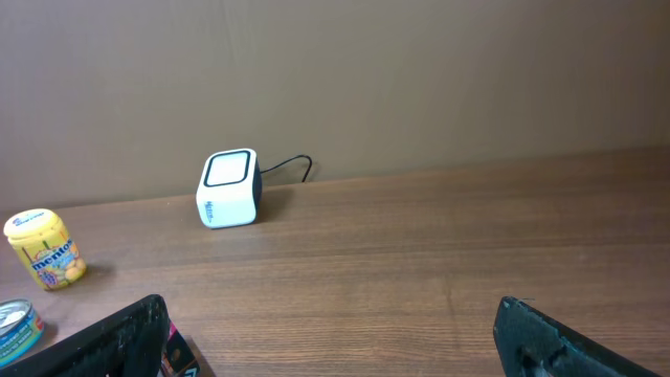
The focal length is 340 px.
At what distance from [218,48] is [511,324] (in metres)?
0.608

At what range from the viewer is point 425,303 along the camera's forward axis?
1.110ft

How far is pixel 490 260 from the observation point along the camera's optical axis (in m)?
0.381

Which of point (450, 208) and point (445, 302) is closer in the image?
point (445, 302)

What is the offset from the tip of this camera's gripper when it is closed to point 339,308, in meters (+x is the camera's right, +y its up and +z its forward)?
(0.009, -0.089, 0.255)

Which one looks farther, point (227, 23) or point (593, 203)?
point (227, 23)

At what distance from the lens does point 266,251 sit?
46.1 cm

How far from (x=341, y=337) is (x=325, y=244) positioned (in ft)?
0.508

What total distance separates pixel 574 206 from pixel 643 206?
7.5cm

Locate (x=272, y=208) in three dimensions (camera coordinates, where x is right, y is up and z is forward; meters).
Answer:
(-0.099, -0.036, 0.571)

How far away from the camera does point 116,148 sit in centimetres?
66.8

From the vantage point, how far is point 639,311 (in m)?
0.294

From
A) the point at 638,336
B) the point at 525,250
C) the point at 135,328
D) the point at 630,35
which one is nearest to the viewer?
the point at 135,328

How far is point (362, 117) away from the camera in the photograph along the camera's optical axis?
602 mm

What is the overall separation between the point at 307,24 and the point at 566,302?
508 millimetres

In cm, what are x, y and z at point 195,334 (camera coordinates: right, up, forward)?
(-14.0, -15.0, 34.6)

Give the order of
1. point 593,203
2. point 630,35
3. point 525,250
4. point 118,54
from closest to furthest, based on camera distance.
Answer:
point 525,250, point 593,203, point 630,35, point 118,54

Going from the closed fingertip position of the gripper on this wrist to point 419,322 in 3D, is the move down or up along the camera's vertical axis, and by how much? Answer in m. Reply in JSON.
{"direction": "down", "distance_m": 0.092}

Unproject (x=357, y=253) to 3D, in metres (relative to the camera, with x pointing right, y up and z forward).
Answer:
(0.033, -0.083, 0.427)

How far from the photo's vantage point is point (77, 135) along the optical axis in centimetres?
66.3

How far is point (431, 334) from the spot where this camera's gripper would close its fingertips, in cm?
24.8

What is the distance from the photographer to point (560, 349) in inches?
2.69

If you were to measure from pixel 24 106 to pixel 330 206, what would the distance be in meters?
0.624

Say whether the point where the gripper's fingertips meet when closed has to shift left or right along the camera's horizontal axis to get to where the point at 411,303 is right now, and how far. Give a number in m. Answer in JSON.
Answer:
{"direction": "right", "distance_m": 0.081}

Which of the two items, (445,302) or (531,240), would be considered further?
(531,240)

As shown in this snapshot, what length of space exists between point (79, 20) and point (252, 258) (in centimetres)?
51.3

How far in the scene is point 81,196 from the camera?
28.43 inches
